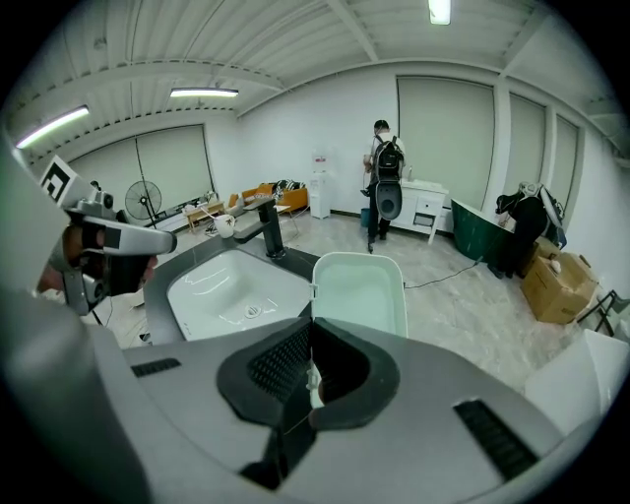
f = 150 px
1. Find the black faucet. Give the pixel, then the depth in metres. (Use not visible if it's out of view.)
(268, 224), 0.4m
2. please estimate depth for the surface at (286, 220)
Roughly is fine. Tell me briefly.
From the lens, the surface at (286, 220) is about 2.9m away.
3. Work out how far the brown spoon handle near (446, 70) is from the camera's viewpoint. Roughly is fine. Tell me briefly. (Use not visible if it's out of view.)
not visible
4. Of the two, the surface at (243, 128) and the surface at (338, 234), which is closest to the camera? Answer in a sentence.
In the depth comparison of the surface at (243, 128) and the surface at (338, 234), the closer one is the surface at (338, 234).
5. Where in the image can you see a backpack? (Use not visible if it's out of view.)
(384, 166)
